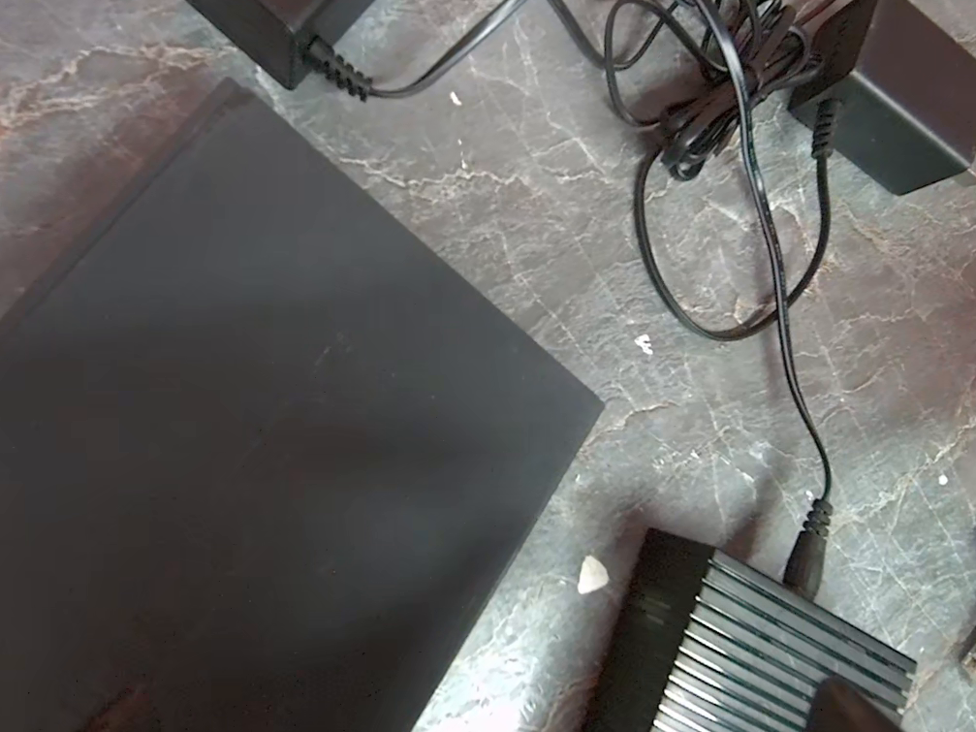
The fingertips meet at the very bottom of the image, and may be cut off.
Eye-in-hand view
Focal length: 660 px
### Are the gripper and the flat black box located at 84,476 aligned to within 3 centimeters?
No.

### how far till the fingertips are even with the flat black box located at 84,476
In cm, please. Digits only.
3.3

